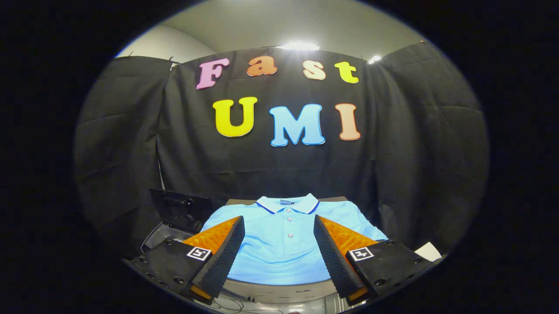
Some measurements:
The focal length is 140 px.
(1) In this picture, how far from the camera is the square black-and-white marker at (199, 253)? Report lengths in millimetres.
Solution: ~60 millimetres
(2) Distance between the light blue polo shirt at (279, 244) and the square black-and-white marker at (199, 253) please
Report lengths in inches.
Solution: ~7 inches
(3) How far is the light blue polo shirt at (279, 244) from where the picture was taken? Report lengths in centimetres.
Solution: ~21 centimetres
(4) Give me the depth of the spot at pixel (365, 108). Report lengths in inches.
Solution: ~32 inches
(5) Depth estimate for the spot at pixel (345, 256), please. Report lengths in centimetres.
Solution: ~7 centimetres
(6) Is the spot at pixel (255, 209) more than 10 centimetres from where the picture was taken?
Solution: yes
